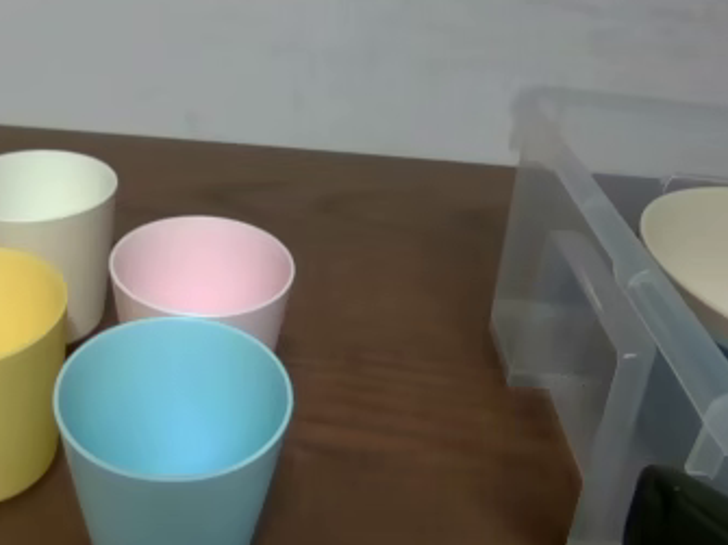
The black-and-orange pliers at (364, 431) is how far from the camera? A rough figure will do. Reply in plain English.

I don't see any black-and-orange pliers in this image.

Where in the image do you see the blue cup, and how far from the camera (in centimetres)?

(174, 452), 28 cm

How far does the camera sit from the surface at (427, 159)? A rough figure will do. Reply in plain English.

I'd say 63 cm.

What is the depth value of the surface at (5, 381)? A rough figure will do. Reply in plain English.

Roughly 23 cm.

